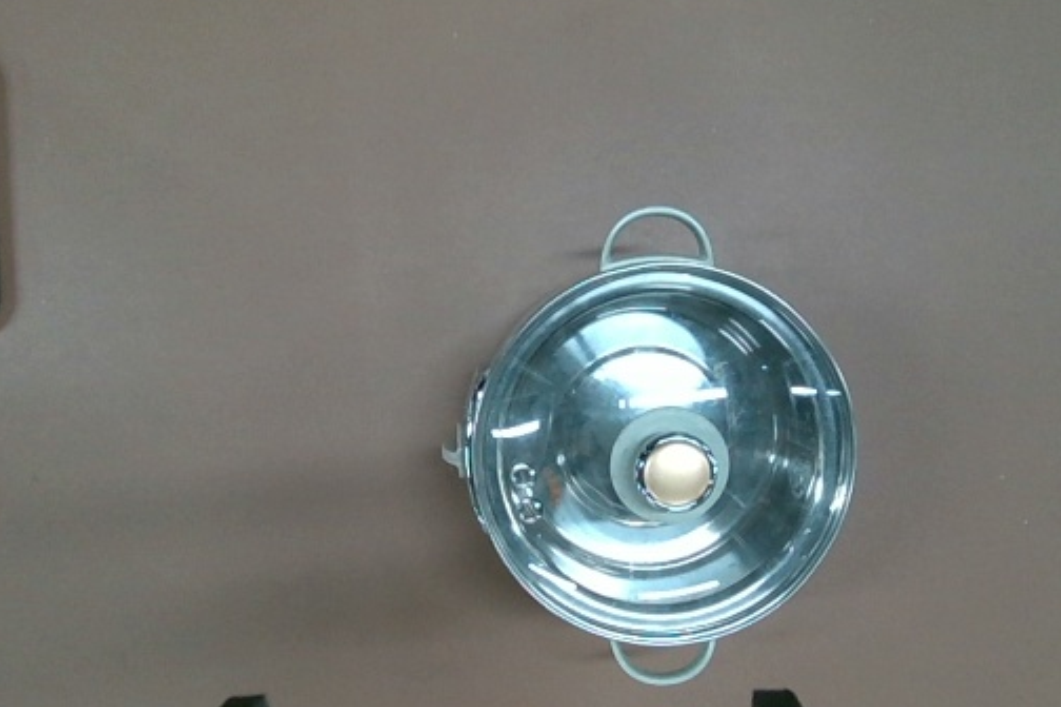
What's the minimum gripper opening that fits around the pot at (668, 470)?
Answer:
0.256 metres
